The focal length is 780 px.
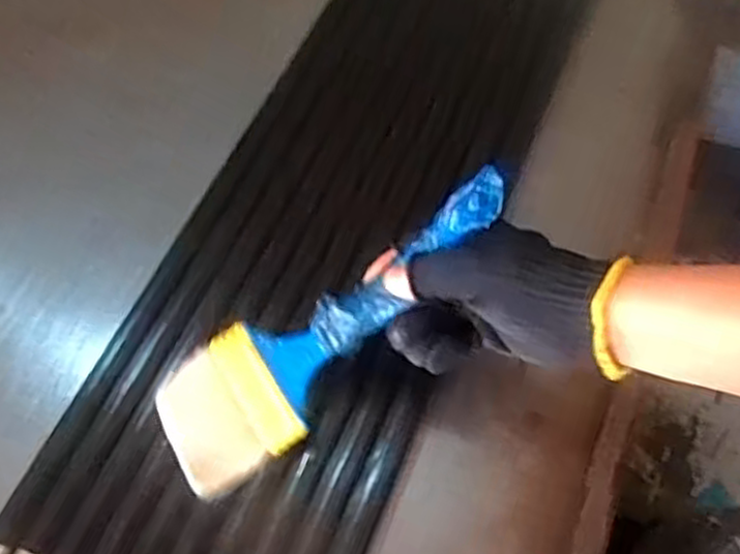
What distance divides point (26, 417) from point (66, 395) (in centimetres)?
2.9

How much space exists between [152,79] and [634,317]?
44.9 centimetres

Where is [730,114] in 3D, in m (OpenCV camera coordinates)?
(0.662, -0.300, 1.417)

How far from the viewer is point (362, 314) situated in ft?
1.490

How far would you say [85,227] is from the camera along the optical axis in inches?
23.11

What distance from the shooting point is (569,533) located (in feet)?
1.542

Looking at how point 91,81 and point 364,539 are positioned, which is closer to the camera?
point 364,539

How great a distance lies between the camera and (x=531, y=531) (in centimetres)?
47.1

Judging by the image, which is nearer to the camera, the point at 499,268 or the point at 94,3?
the point at 499,268

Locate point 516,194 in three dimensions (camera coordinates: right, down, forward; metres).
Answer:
(0.173, -0.097, 0.910)

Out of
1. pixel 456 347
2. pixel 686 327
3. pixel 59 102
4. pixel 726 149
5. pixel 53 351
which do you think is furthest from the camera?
pixel 726 149

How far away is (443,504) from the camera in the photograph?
0.478 m

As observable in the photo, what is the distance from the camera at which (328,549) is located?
1.502 ft

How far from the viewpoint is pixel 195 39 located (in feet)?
2.194

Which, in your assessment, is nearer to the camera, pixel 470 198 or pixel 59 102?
pixel 470 198

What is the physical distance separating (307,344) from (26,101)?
34.6 cm

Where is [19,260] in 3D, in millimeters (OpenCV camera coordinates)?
(-257, -12, 571)

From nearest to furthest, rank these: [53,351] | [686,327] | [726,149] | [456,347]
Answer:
[686,327] < [456,347] < [53,351] < [726,149]

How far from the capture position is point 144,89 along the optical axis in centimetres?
64.3

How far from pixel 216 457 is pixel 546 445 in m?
0.207

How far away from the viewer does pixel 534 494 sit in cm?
48.1

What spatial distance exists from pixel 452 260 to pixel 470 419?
0.130 metres

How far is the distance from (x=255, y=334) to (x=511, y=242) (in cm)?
16.2
